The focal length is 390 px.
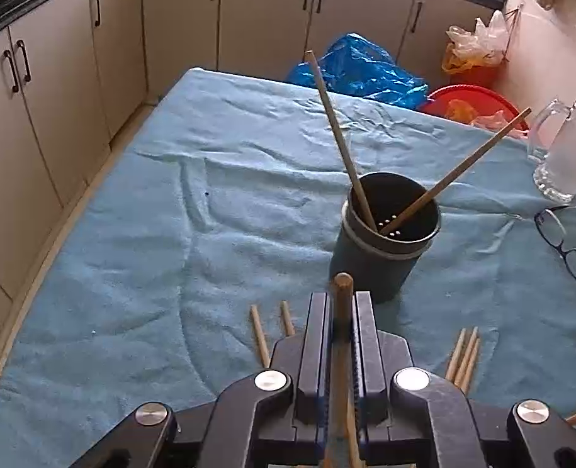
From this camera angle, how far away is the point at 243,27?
1.374 m

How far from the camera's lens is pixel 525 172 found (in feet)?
1.740

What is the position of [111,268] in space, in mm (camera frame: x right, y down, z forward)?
(-174, 36, 353)

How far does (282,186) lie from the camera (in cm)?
45.0

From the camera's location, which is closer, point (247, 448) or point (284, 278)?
point (247, 448)

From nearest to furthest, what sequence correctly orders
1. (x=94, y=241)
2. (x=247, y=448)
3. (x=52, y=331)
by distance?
(x=247, y=448) < (x=52, y=331) < (x=94, y=241)

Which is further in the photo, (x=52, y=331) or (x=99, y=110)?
(x=99, y=110)

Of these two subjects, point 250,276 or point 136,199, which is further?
point 136,199

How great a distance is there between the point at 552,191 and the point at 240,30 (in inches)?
51.64

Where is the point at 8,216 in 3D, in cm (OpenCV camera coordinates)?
(-82.2, -3.0, 91.3)

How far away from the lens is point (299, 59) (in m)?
1.450

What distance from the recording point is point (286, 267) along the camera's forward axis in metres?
0.380

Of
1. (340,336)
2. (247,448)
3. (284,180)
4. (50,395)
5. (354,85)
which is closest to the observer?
(247,448)

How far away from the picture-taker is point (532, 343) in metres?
0.340

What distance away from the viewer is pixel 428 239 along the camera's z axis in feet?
0.950

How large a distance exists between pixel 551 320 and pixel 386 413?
40.3 centimetres

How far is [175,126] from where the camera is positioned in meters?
0.500

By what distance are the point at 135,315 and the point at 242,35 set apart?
4.524ft

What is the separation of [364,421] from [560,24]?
114.1cm

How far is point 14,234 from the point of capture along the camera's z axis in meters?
0.958

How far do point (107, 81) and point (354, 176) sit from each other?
1368 millimetres

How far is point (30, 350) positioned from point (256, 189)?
0.301 metres

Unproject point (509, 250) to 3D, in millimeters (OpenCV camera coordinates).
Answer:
(271, 25, 422)
